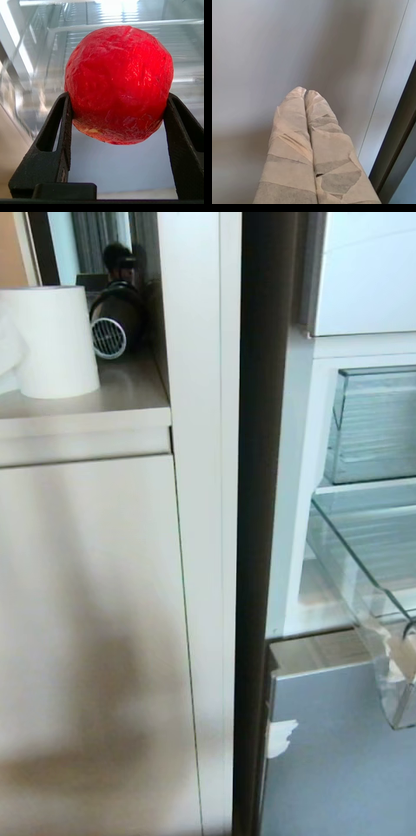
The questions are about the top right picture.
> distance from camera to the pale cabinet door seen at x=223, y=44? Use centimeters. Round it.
Approximately 39cm.
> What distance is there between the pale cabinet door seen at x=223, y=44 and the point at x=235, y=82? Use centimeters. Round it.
approx 7cm
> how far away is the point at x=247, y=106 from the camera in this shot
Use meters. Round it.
Somewhere near 0.49m.
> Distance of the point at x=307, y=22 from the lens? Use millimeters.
It's roughly 429mm from the lens.
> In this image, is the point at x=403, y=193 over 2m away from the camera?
No.
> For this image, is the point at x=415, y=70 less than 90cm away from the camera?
Yes.
